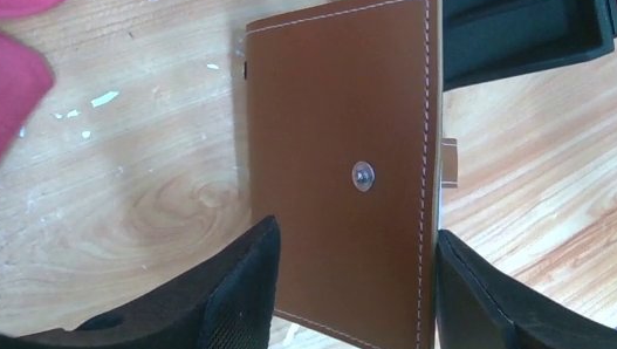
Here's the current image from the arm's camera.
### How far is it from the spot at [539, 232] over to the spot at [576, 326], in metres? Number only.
0.193

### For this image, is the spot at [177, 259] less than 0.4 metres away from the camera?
Yes

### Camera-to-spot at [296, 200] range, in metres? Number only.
0.167

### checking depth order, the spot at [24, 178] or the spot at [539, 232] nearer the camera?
spot at [24, 178]

